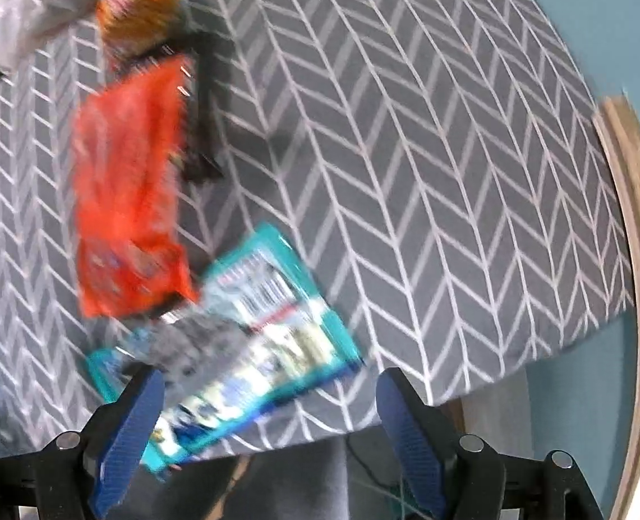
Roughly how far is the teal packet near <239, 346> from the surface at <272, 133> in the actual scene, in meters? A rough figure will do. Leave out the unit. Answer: 0.14
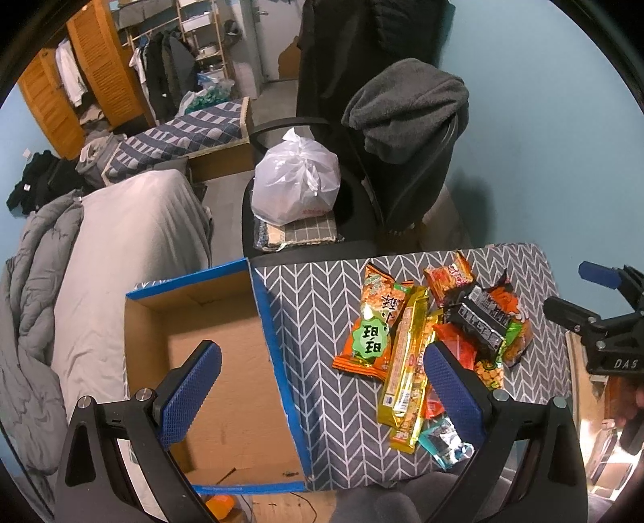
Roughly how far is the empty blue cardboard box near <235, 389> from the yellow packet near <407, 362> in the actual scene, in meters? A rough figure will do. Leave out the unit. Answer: 0.27
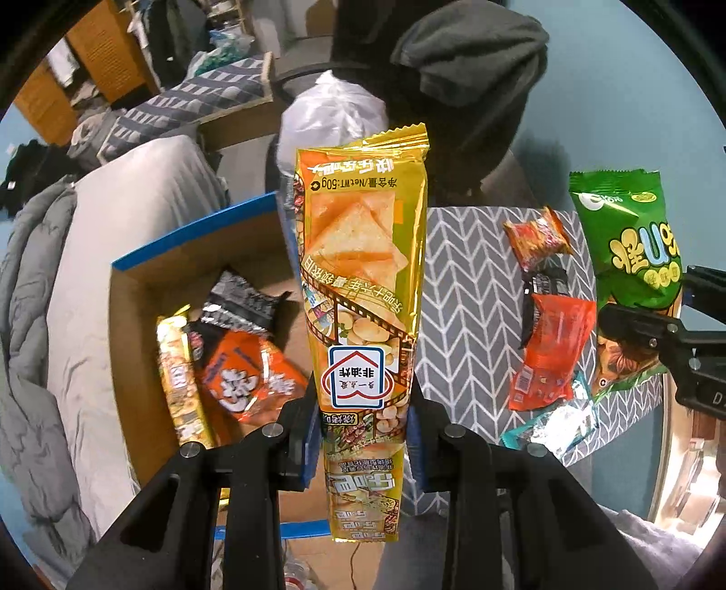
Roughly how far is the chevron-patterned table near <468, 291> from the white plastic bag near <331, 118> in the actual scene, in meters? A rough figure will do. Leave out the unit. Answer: 0.45
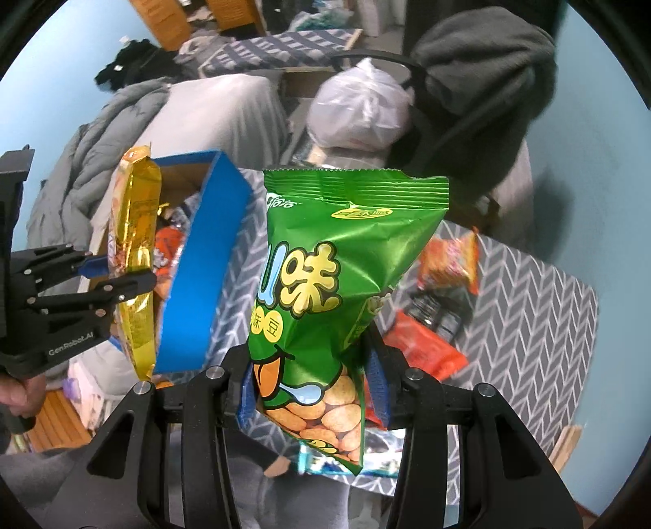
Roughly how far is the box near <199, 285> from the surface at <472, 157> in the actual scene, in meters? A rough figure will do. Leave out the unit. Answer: 0.54
